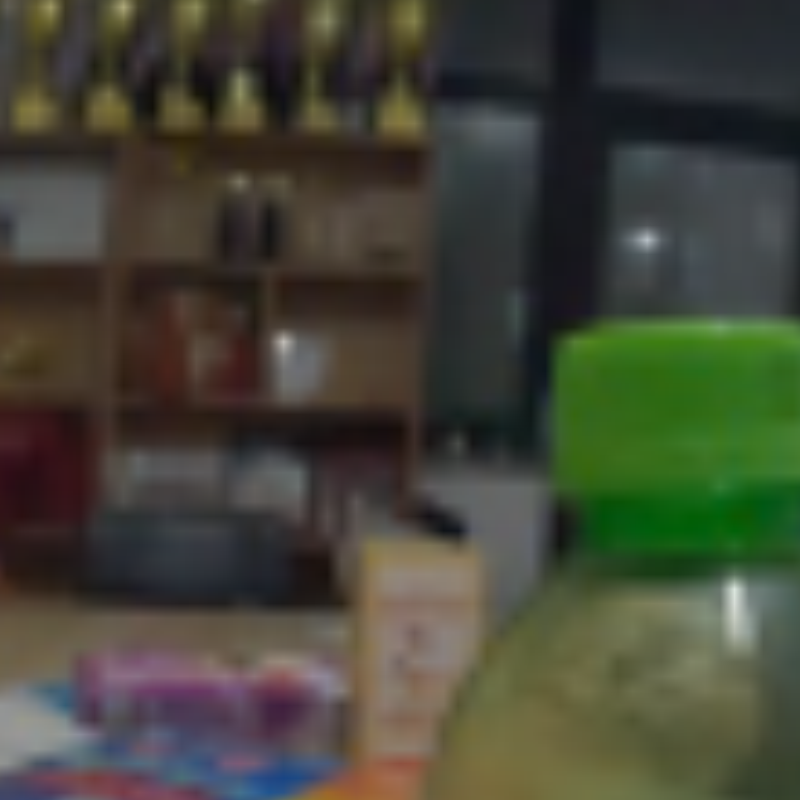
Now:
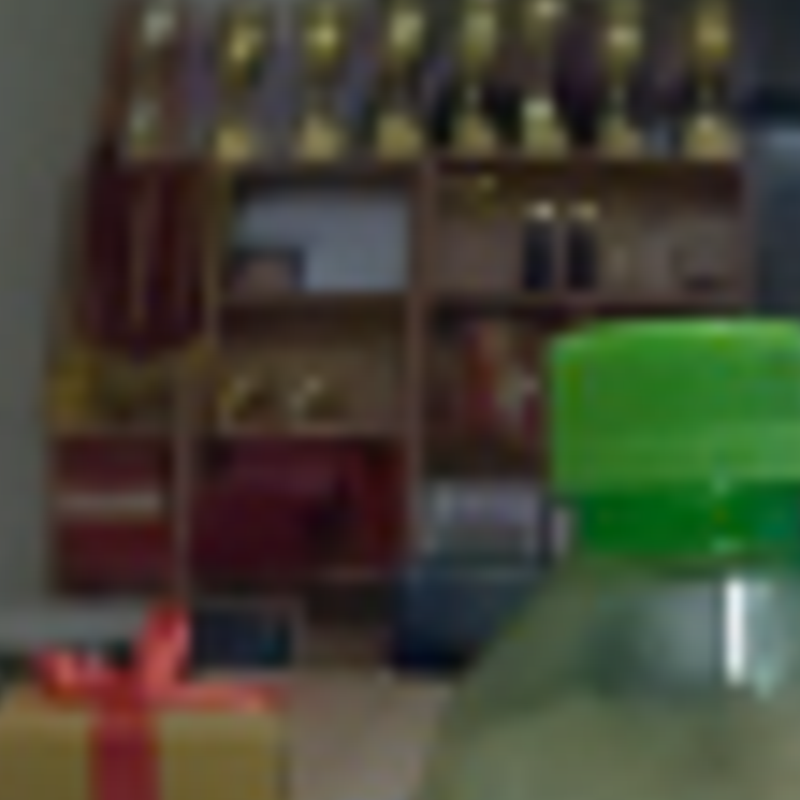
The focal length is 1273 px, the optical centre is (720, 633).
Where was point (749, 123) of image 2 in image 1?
[439, 105]
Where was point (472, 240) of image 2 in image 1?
[171, 210]
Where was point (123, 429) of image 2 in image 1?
out of view
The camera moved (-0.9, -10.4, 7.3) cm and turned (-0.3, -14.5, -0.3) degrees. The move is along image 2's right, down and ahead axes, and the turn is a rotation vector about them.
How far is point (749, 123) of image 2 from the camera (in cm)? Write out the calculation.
In image 1: (439, 105)
Lens distortion: too large to triangulate
Estimated depth ≈ 324.3 cm
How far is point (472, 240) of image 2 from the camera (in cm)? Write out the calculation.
In image 1: (171, 210)
Lens distortion: too large to triangulate
Estimated depth ≈ 316.5 cm
